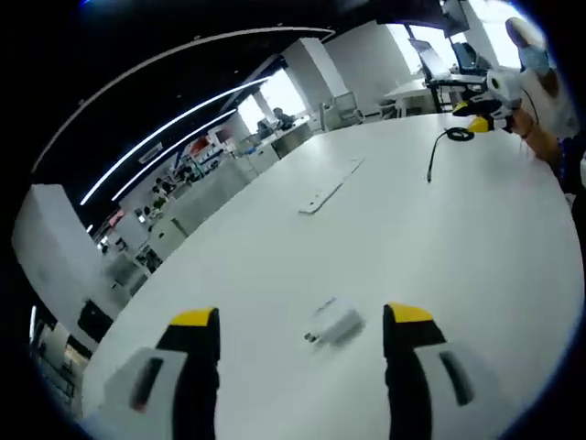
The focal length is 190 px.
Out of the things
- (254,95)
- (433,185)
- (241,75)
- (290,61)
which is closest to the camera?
(433,185)

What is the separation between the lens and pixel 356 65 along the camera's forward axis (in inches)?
150.09

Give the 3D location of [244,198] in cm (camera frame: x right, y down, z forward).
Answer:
(-23.8, -9.2, 82.9)

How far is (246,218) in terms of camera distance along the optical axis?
616 millimetres

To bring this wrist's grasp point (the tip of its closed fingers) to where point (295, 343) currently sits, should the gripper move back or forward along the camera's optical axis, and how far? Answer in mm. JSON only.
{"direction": "forward", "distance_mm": 88}

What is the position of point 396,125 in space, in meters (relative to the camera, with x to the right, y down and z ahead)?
(0.440, -0.419, 0.705)

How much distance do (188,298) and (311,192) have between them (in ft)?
1.453

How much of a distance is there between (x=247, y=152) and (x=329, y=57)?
3.742 m

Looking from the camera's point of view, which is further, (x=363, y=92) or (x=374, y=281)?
(x=363, y=92)

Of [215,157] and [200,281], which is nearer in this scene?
[200,281]

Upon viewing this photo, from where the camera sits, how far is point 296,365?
18.5 cm

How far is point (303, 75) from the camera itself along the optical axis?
3.842 meters

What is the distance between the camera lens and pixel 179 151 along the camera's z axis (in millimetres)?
4951

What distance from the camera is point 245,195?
0.847 metres

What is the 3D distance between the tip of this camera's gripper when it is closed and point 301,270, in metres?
0.196

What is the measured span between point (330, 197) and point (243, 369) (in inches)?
15.92

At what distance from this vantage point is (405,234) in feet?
0.870

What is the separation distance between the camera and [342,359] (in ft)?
0.552

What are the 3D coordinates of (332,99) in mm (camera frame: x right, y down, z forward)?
(736, -2531, 3479)

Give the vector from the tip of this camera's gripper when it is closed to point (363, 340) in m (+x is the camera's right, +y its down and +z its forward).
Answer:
(0.076, 0.084, 0.052)

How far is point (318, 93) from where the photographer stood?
4.025 metres

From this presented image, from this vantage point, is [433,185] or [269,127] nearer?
[433,185]

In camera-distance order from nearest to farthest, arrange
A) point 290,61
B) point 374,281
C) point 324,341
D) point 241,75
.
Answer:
point 324,341
point 374,281
point 290,61
point 241,75

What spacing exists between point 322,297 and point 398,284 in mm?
106

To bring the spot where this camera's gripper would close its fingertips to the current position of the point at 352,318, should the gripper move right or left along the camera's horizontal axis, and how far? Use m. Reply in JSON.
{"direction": "right", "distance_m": 0.061}

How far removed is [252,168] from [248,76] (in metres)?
4.109

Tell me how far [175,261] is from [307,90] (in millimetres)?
4939
